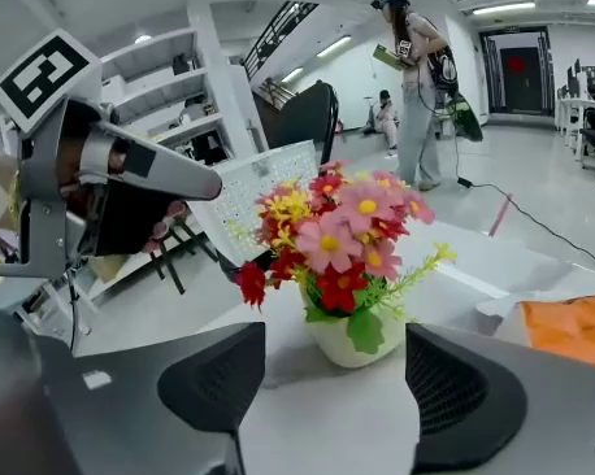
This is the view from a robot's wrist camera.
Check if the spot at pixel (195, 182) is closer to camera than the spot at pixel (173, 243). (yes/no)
yes
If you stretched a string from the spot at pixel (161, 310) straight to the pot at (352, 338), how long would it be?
approximately 1.46 m
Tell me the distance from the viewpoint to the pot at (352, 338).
approximately 0.15 m
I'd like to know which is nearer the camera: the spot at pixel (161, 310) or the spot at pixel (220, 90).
the spot at pixel (161, 310)
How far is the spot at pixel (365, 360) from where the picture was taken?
approximately 0.17 m
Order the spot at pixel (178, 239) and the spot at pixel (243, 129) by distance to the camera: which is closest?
the spot at pixel (178, 239)
